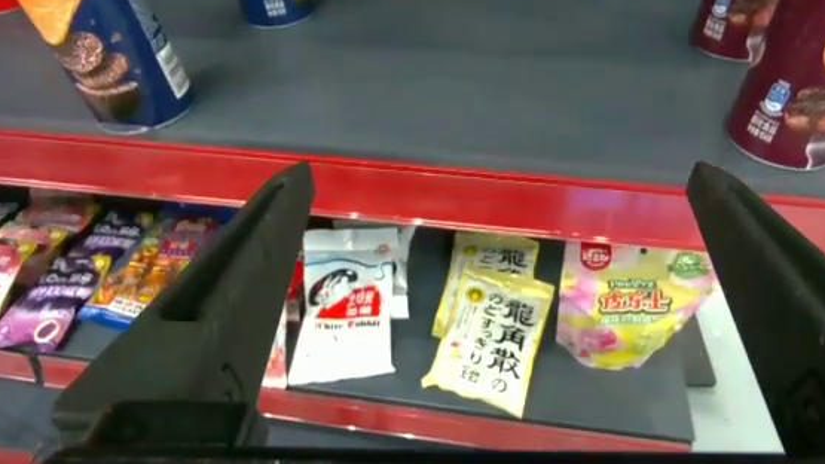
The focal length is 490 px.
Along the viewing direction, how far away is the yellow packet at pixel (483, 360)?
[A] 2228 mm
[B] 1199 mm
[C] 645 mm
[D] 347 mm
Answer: [C] 645 mm
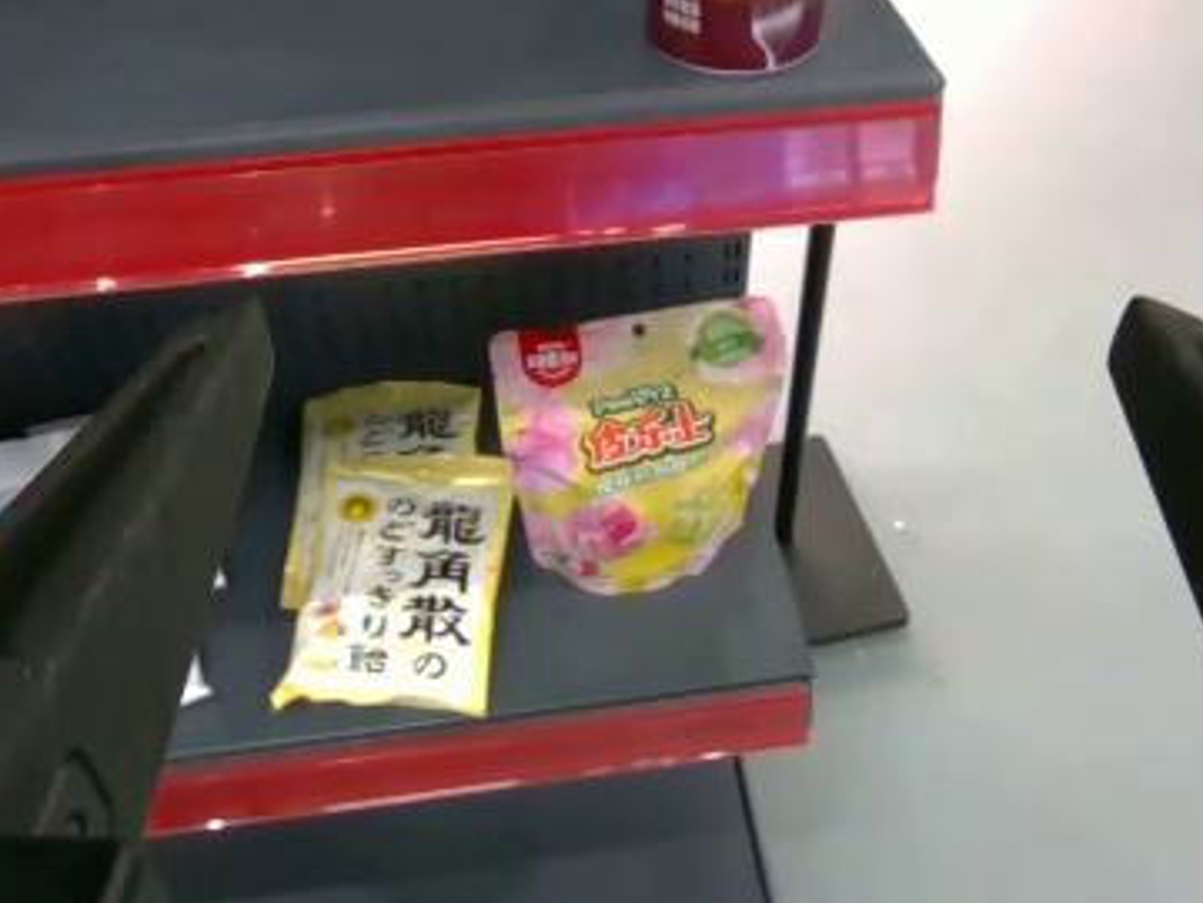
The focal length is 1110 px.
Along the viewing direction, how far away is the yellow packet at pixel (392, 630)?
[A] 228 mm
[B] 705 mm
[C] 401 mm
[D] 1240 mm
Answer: [B] 705 mm
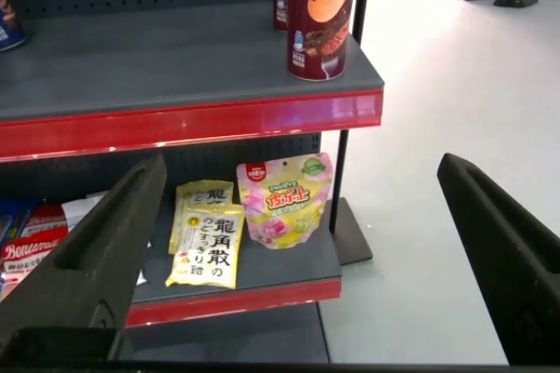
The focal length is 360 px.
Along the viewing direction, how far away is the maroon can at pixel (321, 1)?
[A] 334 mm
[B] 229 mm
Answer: [A] 334 mm
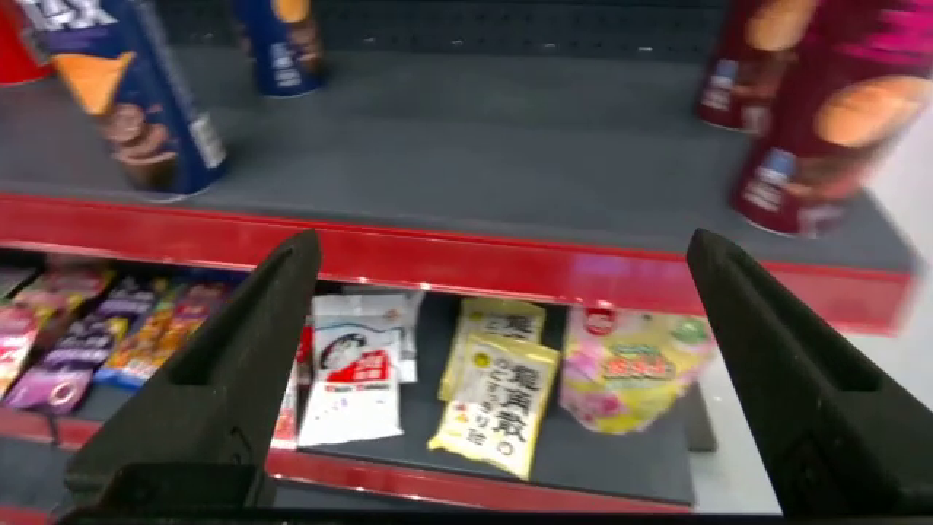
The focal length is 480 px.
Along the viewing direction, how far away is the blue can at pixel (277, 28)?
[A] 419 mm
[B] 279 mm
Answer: [A] 419 mm
